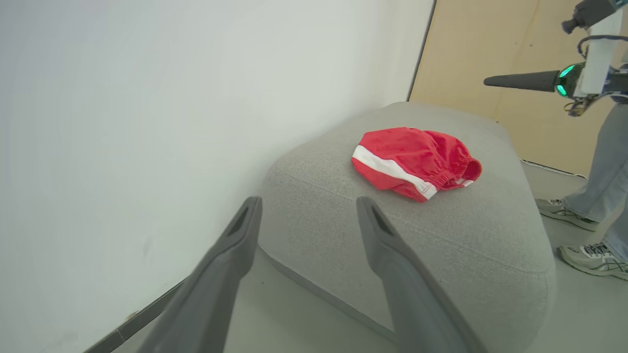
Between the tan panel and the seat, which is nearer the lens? the seat
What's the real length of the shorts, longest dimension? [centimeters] 22.2 cm
